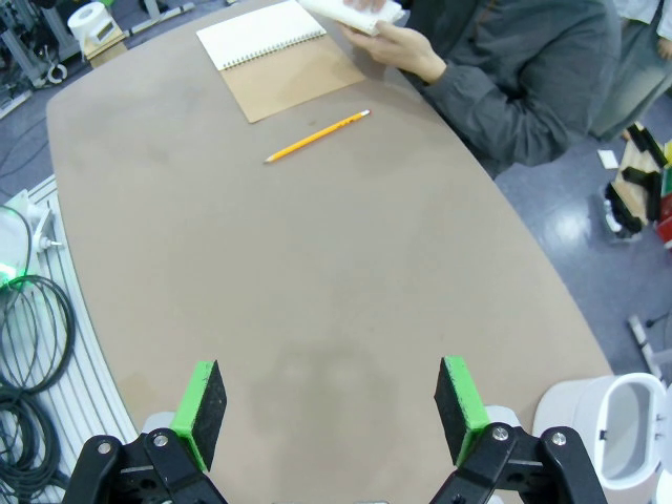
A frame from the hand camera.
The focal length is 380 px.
Taking 1 metre as the threshold, is point [112, 216] beyond it from the camera? (yes/no)
No

Is point [70, 453] more in the foreground than point [113, 46]? (yes/no)
Yes

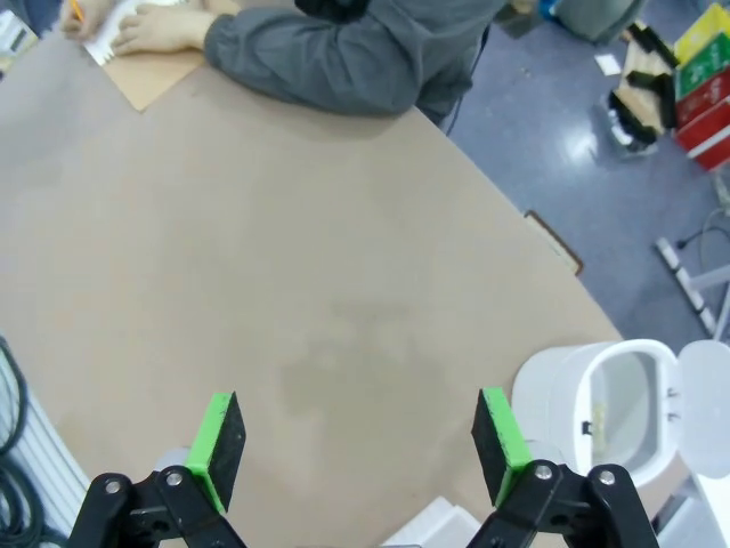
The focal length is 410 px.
Taking 3 metres as the threshold, is point [616, 55] beyond it from the camera? (yes/no)
No

Is point [86, 225] more in the foreground than point [610, 249]? (yes/no)
Yes

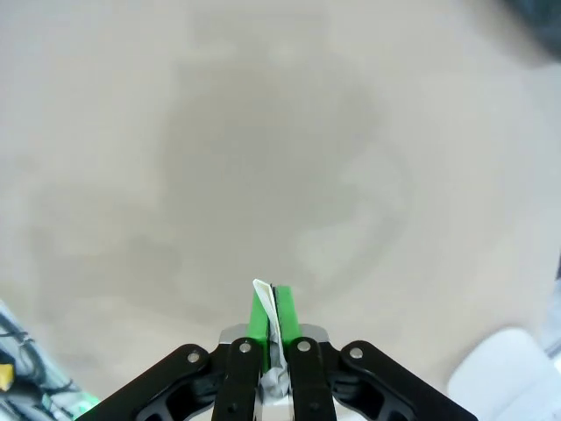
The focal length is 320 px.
Taking 0.1 metres as the threshold, is point [504, 377] beyond it from the camera? (yes/no)
Yes

Is point [488, 126] more in the foreground than point [517, 319]? (yes/no)
Yes

